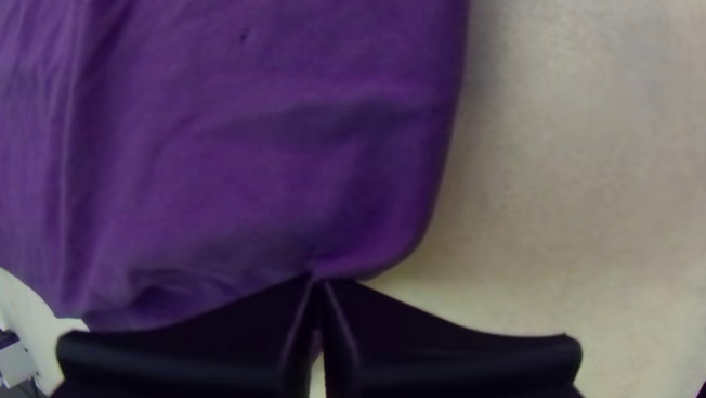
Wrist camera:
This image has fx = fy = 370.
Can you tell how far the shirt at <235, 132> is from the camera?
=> Close to 109 millimetres.
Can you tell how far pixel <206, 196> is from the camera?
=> Close to 116 millimetres.
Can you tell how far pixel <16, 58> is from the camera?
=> Close to 152 millimetres.
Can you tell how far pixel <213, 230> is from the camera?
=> Close to 114 millimetres.
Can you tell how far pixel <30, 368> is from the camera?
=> Close to 325 millimetres.
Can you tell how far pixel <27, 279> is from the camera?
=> Close to 190 millimetres.
